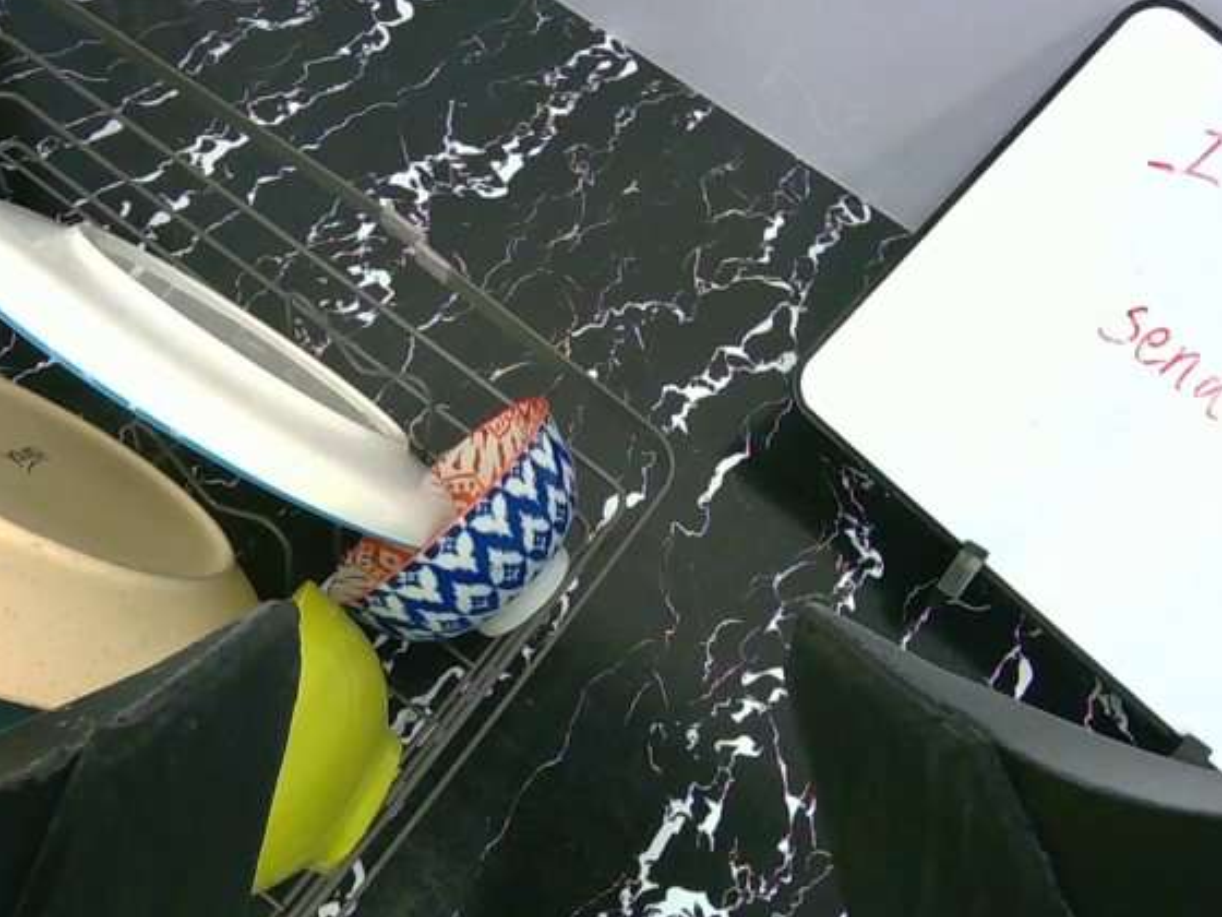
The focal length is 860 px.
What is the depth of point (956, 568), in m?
0.452
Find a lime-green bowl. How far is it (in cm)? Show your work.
Pixel: (332, 734)
Endpoints: (318, 874), (355, 622)
Size in pixels = sqrt((355 - 318)**2 + (874 - 622)**2) = 255 px
Actual size ~ 8.3 cm
Distance = focal length * actual size / size in pixels = 860 * 8.3 / 255 = 28.0 cm
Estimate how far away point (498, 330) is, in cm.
49.4
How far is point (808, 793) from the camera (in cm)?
40.8
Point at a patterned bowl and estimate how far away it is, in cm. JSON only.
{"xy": [483, 536], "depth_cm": 29.0}
